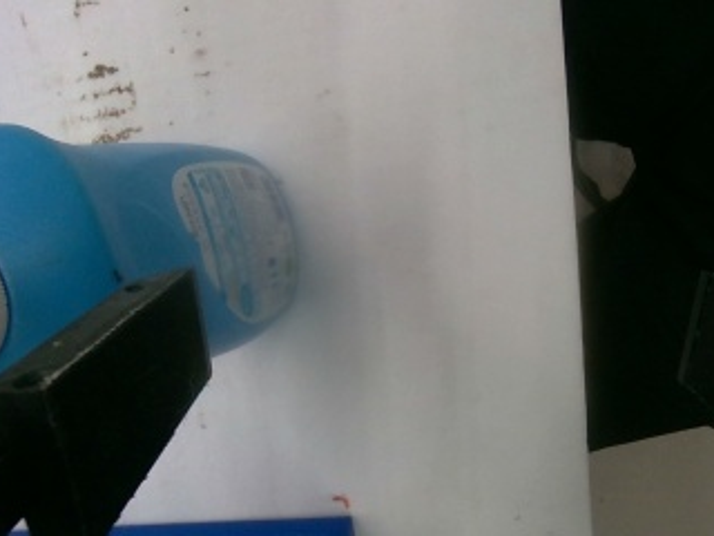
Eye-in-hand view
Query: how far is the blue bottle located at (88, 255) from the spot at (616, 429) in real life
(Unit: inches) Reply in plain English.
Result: Straight-line distance, the spot at (616, 429) to the blue bottle located at (88, 255): 15.7 inches.
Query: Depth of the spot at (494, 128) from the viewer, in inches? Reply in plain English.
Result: The spot at (494, 128) has a depth from the camera of 9.6 inches.
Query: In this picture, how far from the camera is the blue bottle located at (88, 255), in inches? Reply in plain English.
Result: In this image, the depth of the blue bottle located at (88, 255) is roughly 4.3 inches.
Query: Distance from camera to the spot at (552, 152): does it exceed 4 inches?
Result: Yes.
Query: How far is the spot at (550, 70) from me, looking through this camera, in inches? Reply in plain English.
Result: Relative to the camera, the spot at (550, 70) sits at a depth of 9.2 inches.
